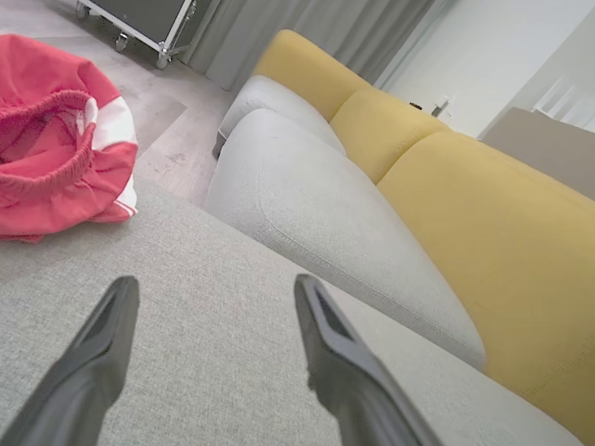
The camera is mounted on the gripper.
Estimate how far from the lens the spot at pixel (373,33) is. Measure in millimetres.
3583 mm
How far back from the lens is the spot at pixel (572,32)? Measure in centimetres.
182.8 cm
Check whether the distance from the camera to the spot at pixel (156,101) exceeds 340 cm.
no
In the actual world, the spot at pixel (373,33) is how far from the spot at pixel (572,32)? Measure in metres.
1.987 m
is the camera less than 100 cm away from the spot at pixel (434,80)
no
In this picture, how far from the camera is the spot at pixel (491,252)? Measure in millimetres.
1055 mm
